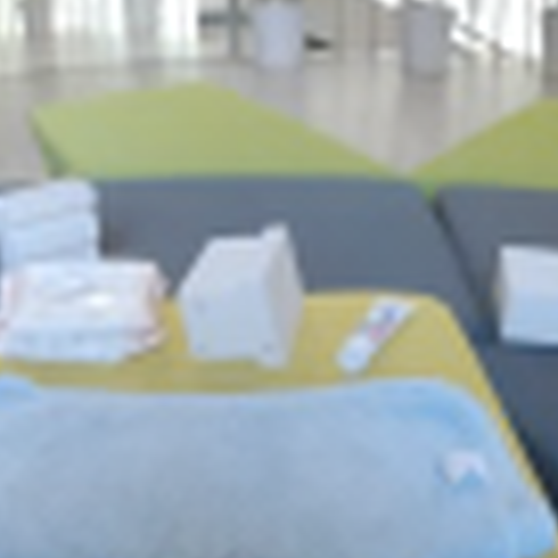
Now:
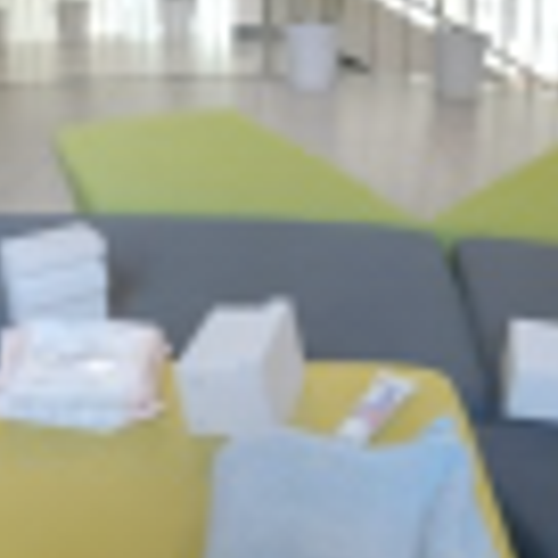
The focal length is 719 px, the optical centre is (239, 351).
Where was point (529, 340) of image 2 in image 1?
[520, 266]
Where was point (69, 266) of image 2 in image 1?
[61, 217]
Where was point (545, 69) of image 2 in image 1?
[512, 43]
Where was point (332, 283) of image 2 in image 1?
[320, 227]
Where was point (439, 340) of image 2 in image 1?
[430, 274]
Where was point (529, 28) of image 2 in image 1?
[494, 3]
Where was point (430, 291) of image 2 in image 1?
[417, 233]
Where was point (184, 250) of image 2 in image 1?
[170, 207]
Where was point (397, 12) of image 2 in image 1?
out of view
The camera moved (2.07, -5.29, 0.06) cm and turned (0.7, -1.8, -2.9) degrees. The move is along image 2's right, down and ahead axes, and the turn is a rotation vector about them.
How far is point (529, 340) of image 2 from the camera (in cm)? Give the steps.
Same point in image 1: (520, 266)
Lens distortion: too large to triangulate
Depth by eye ≈ 68.6 cm
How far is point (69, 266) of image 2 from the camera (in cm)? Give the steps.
Same point in image 1: (61, 217)
Lens distortion: too large to triangulate
Depth by eye ≈ 76.5 cm
